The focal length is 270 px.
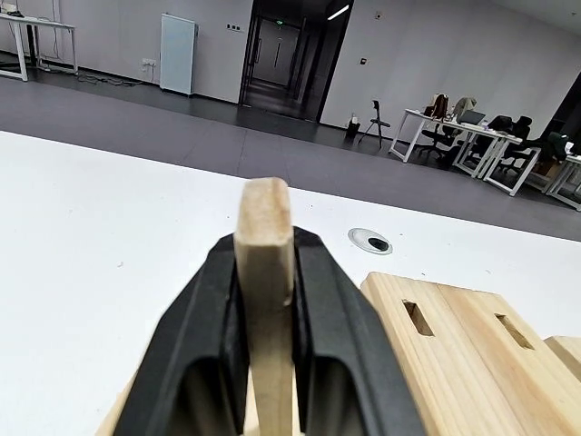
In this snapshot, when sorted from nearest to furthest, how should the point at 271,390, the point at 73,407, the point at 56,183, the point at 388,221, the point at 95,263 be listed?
the point at 271,390, the point at 73,407, the point at 95,263, the point at 56,183, the point at 388,221

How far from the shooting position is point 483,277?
37.9cm

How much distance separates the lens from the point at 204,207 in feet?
1.200

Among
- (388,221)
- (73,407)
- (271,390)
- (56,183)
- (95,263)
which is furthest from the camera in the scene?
(388,221)

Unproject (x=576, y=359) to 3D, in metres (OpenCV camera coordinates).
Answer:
(0.233, 0.106, 0.215)

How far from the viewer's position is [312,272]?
0.201 ft

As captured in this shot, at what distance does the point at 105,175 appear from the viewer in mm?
374

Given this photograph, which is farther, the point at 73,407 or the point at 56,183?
the point at 56,183

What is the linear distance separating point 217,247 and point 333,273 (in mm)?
30

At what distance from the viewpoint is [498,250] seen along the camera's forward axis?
459 millimetres

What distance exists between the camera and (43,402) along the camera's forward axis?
150 millimetres

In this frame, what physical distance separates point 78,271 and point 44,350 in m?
0.073

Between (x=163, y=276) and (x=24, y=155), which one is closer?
(x=163, y=276)

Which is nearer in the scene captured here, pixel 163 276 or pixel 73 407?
pixel 73 407

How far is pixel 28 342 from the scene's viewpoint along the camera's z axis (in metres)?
0.172

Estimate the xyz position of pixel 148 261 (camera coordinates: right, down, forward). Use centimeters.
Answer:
(-12.7, 3.3, 25.9)

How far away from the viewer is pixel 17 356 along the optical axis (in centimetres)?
16.4

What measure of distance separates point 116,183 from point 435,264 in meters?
0.441

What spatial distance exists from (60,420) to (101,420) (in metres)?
0.020

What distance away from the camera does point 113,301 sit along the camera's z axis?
21.3 centimetres

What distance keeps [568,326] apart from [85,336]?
505mm

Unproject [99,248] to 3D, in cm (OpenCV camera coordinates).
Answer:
(-17.1, 2.1, 25.7)

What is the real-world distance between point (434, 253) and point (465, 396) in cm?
26.8
